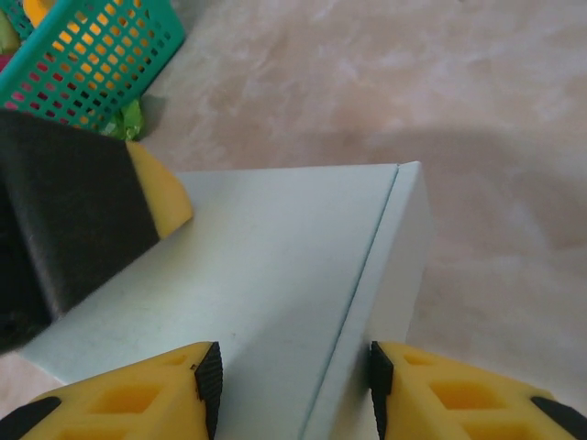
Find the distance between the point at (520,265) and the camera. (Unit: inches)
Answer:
6.0
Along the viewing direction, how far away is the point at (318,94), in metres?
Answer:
0.250
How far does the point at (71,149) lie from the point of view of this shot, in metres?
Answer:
0.105
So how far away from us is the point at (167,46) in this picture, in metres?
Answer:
0.363
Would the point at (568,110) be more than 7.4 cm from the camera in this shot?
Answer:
yes
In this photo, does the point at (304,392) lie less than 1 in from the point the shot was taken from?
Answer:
no
